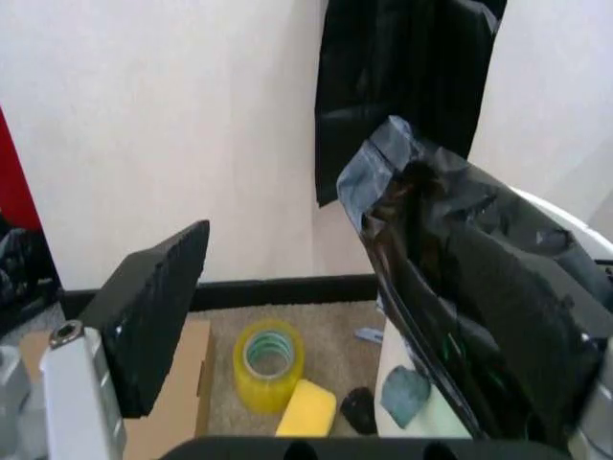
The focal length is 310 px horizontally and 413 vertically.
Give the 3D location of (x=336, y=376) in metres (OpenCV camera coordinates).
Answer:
(0.056, 0.194, 0.561)

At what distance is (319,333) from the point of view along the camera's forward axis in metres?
0.622

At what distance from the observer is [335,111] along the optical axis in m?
0.466

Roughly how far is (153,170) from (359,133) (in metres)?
0.349

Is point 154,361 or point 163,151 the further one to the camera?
point 163,151

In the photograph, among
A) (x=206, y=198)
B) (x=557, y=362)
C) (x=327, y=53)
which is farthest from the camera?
(x=206, y=198)

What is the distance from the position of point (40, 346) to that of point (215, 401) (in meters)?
0.284

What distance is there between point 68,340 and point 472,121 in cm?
48.4

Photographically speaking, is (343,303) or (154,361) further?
(343,303)

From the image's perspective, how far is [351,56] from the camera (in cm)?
44.2

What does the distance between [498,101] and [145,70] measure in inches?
23.47

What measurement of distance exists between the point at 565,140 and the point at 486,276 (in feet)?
2.231

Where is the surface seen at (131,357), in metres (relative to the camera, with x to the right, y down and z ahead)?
(-0.043, 0.023, 0.076)

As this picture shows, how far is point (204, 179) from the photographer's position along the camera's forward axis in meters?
0.545

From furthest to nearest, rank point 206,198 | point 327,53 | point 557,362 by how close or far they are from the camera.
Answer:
point 206,198, point 327,53, point 557,362

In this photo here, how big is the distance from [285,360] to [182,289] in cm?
49.2

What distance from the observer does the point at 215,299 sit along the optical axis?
64.2 cm

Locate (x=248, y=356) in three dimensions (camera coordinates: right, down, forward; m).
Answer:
(-0.098, 0.161, 0.536)

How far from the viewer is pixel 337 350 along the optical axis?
0.599m

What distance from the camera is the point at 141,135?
1.647 feet

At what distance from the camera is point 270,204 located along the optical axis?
0.579 meters

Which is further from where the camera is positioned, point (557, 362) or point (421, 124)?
point (421, 124)

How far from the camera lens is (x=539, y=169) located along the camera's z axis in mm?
617
